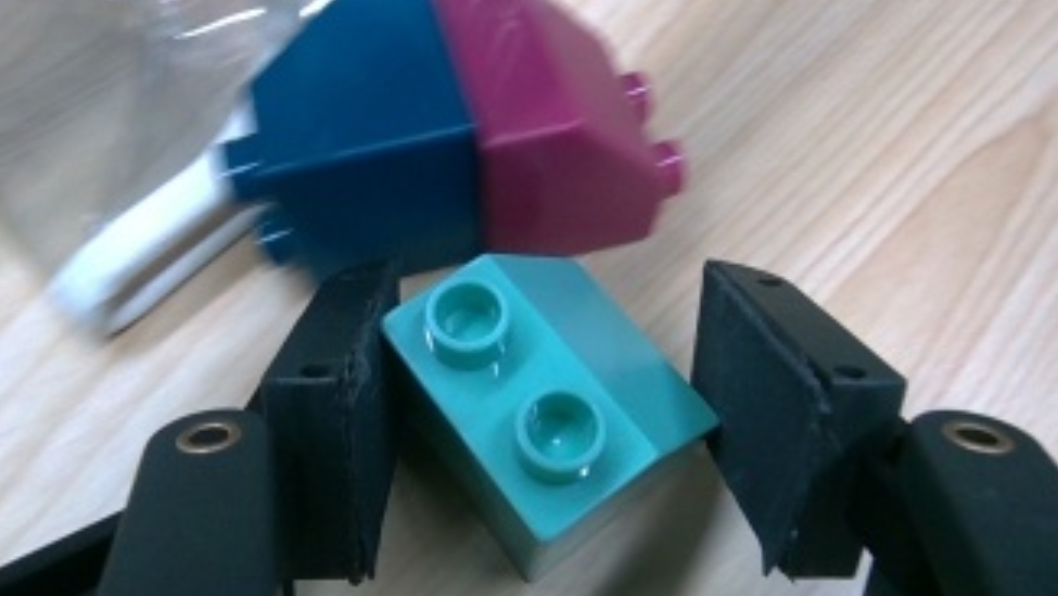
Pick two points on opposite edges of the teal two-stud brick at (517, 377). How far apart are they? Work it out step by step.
True span ~ 3.1 cm
Edge pixels: (440, 287), (618, 494)
Span in pixels = sqrt((618 - 440)**2 + (494 - 287)**2) = 273 px
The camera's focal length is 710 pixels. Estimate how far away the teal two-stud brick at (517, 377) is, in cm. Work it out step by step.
Distance from the camera = focal length * true span / span in pixels = 710 * 3.1 / 273 = 8.1 cm
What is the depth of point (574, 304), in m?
0.091
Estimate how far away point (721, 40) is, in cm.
14.2
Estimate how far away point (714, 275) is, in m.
0.093
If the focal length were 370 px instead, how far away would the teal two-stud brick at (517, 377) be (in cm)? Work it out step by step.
Distance from the camera = focal length * true span / span in pixels = 370 * 3.1 / 273 = 4.2 cm
